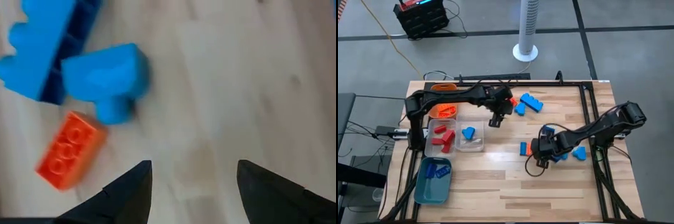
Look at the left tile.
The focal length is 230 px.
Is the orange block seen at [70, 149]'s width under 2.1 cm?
No.
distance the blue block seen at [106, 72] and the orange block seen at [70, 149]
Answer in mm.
74 mm.
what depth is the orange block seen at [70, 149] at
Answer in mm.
200 mm.
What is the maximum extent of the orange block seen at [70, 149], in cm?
6.8 cm.
